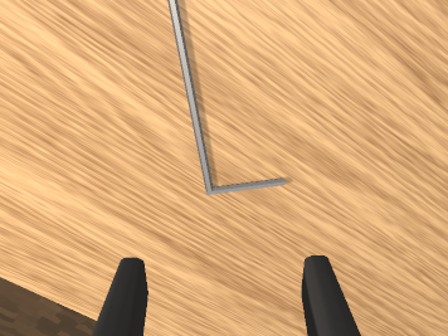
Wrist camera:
**Question:** I'd like the distance from the camera to point [57, 210]. (Unit: millimeters)
**Answer:** 208 millimetres from the camera.

**Question:** Report the depth value at the hex key @ [194, 102]. (Unit: millimeters)
**Answer:** That's 180 millimetres.

**Question:** Between point [277, 178] and point [62, 18], which is at greater depth?
**Answer:** Probably point [277, 178].

**Question:** Depth of point [312, 89] from the viewer, in millimeters?
**Answer:** Roughly 181 millimetres from the viewpoint.

**Question:** How much farther into the scene does point [37, 257] lie than point [124, 122], in millimeters?
**Answer:** Looks like 35 millimetres.

**Question:** What's the depth of point [349, 183] in this frame, in millimeters?
**Answer:** I'd say 204 millimetres.

